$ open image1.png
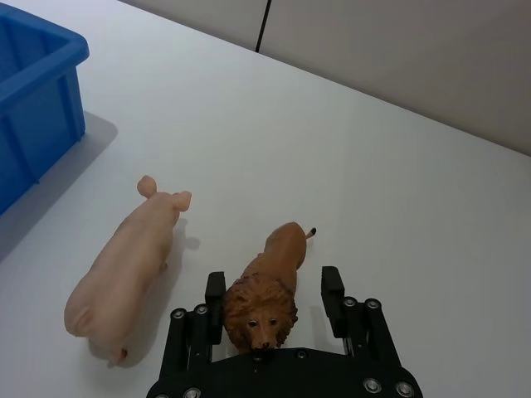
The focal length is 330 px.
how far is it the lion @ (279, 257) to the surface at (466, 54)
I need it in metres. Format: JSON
{"estimate_m": 0.348}

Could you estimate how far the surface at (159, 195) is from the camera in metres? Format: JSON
{"estimate_m": 0.176}

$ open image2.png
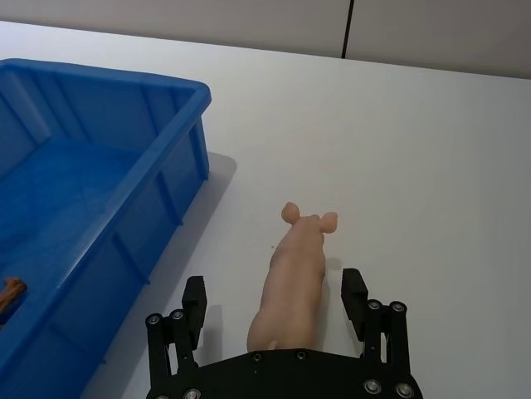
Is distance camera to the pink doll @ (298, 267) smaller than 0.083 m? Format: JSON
{"estimate": false}

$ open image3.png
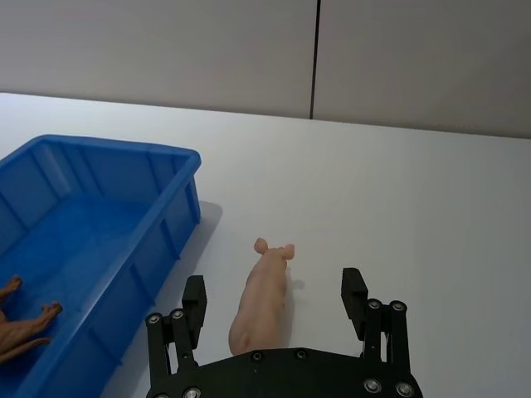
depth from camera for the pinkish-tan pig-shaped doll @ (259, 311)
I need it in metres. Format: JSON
{"estimate_m": 0.199}

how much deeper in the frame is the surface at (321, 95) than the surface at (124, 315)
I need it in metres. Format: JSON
{"estimate_m": 0.248}

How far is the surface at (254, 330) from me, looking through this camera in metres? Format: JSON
{"estimate_m": 0.190}

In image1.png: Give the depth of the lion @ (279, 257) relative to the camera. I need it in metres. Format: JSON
{"estimate_m": 0.162}

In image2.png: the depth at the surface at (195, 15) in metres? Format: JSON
{"estimate_m": 0.422}

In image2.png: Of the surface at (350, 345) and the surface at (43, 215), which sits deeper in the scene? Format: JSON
{"estimate": "surface at (43, 215)"}

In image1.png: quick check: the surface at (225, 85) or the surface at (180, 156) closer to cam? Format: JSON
{"estimate": "surface at (180, 156)"}

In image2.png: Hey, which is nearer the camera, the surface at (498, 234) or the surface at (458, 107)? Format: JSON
{"estimate": "surface at (498, 234)"}

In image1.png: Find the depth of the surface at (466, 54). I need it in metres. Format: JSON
{"estimate_m": 0.359}

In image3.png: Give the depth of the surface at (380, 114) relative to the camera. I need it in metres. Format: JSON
{"estimate_m": 0.459}

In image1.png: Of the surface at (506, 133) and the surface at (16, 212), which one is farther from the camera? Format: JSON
{"estimate": "surface at (506, 133)"}

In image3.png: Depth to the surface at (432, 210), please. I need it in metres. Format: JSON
{"estimate_m": 0.324}

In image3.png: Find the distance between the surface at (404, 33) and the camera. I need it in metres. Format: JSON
{"estimate_m": 0.389}

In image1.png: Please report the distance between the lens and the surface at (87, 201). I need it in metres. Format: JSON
{"estimate_m": 0.214}

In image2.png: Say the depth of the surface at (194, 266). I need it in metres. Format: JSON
{"estimate_m": 0.209}

